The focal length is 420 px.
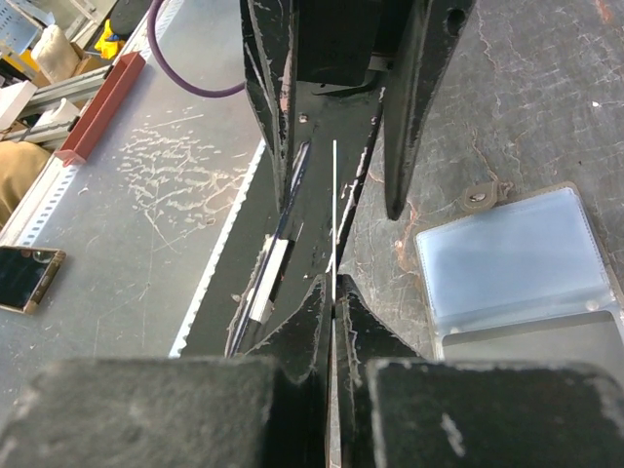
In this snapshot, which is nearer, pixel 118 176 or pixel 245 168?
pixel 245 168

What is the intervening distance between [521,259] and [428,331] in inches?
2.76

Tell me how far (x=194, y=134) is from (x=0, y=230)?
0.437 meters

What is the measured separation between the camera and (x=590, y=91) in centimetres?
27.5

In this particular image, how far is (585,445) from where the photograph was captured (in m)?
0.028

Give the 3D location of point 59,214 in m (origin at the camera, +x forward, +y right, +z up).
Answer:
(0.579, -0.333, 0.026)

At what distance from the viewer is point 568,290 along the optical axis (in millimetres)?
216

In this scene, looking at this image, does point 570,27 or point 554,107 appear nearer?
point 554,107

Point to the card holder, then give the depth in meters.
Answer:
(513, 253), 0.246 meters

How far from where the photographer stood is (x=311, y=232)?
341 millimetres

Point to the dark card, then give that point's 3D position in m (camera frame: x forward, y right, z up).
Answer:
(334, 224), at (0.330, 0.019, 0.007)

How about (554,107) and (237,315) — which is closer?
(554,107)

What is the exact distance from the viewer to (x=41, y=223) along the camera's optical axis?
59.2 centimetres

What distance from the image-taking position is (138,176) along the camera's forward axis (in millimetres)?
521

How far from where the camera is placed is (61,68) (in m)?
2.626

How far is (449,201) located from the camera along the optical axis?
0.291m

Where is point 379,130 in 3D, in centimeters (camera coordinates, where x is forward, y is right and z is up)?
(36.0, 5.9, 8.9)

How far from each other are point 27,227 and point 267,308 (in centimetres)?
46.3

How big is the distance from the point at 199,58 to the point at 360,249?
17.40 inches
